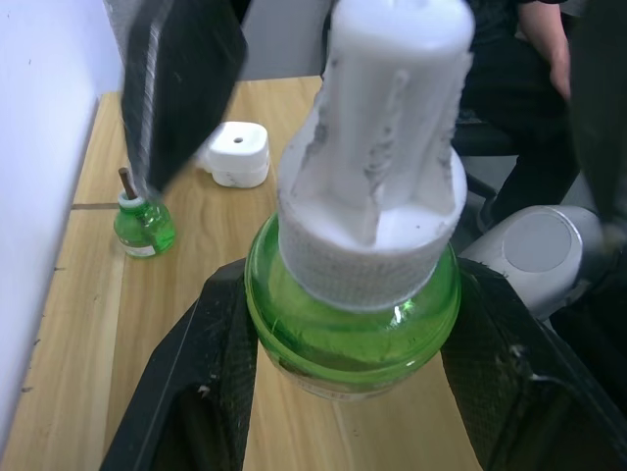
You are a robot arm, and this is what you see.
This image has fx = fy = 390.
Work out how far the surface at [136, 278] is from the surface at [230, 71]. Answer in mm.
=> roughly 244 mm
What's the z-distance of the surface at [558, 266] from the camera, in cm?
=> roughly 31.0 cm
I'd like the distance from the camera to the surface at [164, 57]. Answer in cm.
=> roughly 7.4 cm
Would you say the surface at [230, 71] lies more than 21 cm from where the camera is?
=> no
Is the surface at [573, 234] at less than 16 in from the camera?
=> yes
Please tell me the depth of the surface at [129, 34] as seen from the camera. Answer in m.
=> roughly 0.075 m
